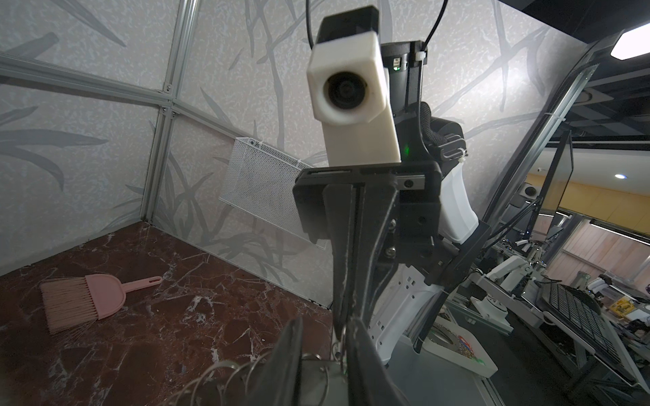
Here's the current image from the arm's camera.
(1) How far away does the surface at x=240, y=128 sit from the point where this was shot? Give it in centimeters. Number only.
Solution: 72.9
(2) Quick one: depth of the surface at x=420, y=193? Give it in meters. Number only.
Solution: 0.157
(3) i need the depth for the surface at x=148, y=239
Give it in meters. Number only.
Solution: 0.702
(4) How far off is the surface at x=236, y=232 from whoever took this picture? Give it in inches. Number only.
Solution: 32.2
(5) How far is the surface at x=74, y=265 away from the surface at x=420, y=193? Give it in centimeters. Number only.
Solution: 76.7
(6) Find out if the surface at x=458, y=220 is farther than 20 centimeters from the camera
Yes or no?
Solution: Yes.
